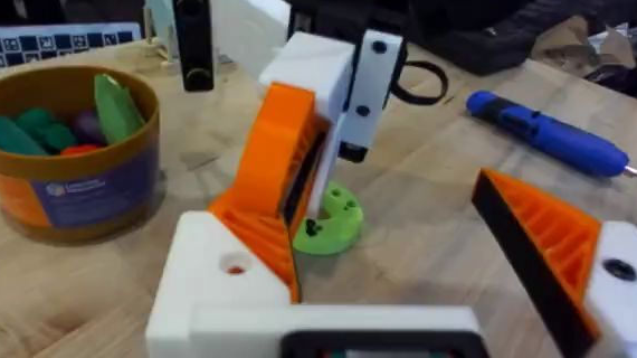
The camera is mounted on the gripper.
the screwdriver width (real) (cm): 4.6
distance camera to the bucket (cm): 27.6
